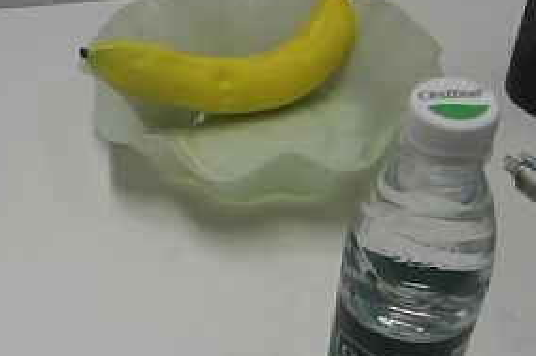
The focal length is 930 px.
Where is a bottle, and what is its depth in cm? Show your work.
Pixel: (412, 277)
Edge pixels: (344, 245), (490, 281)
Size in the image = sqrt((490 - 344)^2 + (281 - 245)^2) = 150 px
Actual size: about 5.6 cm
Distance = focal length * actual size / size in the image = 930 * 5.6 / 150 = 34.7 cm
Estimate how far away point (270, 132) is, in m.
0.59
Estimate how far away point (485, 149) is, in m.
0.32
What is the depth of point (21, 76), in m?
0.63
